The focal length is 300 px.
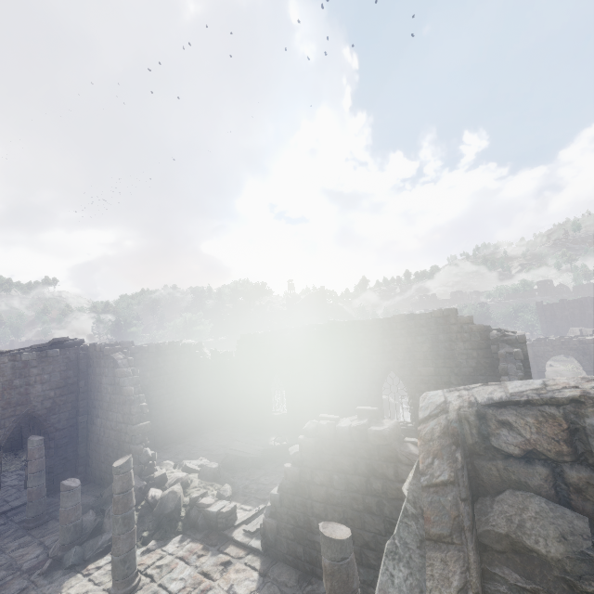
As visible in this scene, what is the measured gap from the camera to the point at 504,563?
1.71 meters

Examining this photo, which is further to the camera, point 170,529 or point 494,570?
point 170,529

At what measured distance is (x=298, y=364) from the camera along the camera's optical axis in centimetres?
1992

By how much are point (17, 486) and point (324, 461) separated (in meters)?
18.1

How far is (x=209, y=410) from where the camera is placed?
2270cm

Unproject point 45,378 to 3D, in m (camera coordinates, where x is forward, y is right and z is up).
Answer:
(15.01, -12.69, -4.10)

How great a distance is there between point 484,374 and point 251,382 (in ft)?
48.9

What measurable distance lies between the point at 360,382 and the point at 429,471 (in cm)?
1619

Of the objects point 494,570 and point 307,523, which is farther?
point 307,523

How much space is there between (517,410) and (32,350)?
20.1 m

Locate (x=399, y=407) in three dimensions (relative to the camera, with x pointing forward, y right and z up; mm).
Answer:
(36250, 12518, -13537)

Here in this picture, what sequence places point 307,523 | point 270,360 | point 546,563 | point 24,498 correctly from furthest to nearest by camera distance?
point 270,360, point 24,498, point 307,523, point 546,563

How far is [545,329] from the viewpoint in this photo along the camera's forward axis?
77500 millimetres

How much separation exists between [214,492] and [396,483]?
863 cm

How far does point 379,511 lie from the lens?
23.0 ft

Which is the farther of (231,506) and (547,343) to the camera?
(547,343)

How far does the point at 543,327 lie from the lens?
255 ft

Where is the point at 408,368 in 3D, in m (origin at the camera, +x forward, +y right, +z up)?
(15.95, 6.00, -3.81)

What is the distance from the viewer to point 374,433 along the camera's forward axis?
23.2 feet

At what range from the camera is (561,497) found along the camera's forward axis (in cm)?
173

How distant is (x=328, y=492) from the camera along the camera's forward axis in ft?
25.5

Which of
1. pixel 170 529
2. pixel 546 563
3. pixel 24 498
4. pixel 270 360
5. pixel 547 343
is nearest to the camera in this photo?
pixel 546 563

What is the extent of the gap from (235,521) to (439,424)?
1118 cm
